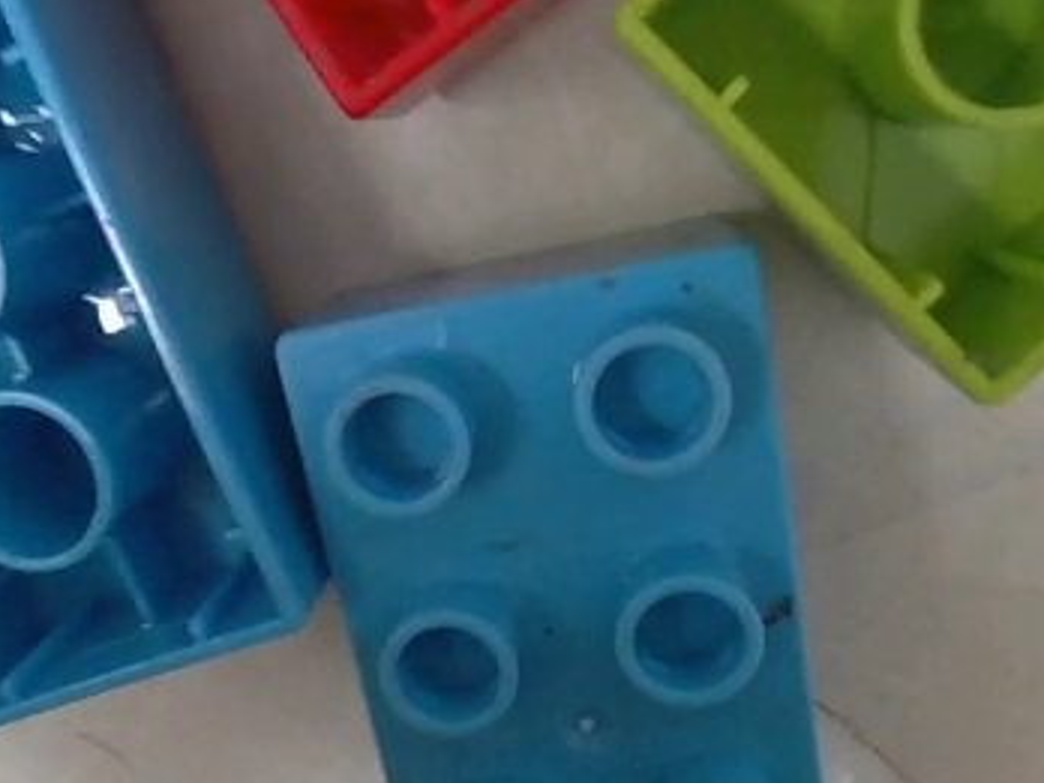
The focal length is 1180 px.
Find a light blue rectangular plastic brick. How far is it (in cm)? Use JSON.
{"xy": [547, 463], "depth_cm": 7.8}
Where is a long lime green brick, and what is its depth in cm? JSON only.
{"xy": [1006, 58], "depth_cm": 7.3}
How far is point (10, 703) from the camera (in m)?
0.086
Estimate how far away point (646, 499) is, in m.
0.078
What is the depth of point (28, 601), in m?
0.095
